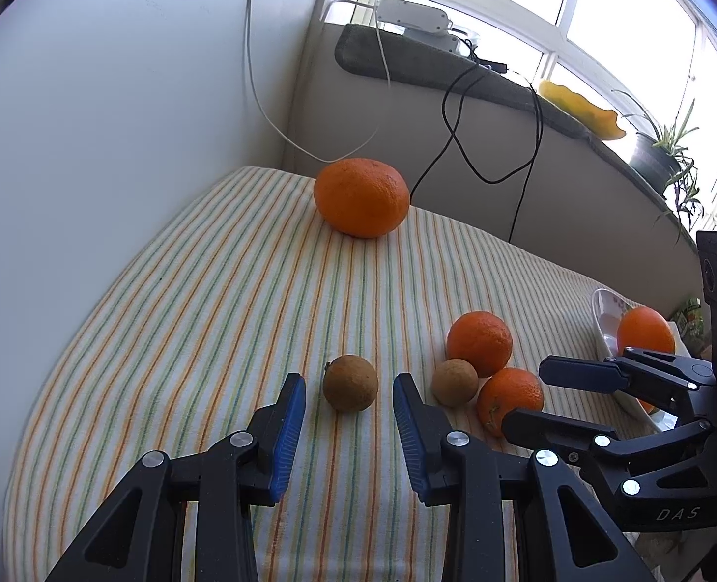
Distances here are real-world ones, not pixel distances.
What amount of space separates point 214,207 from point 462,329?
19.9cm

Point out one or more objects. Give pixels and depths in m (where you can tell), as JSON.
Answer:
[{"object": "small brown fruit", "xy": [351, 383], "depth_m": 0.118}, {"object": "striped cloth", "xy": [208, 297], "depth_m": 0.152}, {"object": "potted plant", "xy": [660, 153]}]

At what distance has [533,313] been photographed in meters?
0.225

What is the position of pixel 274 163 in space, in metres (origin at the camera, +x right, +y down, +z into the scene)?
(-0.122, -0.190, 0.407)

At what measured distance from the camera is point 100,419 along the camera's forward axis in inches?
3.39

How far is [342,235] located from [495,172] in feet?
1.114

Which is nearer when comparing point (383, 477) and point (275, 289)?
point (383, 477)

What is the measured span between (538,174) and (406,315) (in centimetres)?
41.6

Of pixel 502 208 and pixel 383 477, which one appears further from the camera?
pixel 502 208

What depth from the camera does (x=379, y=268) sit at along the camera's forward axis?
0.209 metres

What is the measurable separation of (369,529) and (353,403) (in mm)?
54

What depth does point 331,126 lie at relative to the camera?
407 millimetres

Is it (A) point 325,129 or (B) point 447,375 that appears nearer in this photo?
(B) point 447,375

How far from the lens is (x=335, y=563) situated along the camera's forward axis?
3.04 inches

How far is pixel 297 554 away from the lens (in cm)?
7.7

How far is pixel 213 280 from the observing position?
6.36 inches

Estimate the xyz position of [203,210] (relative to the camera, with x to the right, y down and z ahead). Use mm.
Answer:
(-120, -64, 207)

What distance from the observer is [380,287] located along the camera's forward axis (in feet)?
0.641
